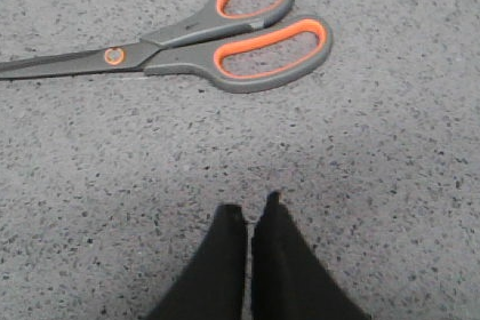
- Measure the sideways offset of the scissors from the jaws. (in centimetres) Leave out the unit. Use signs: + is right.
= -2.9
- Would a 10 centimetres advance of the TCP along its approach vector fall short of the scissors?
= yep
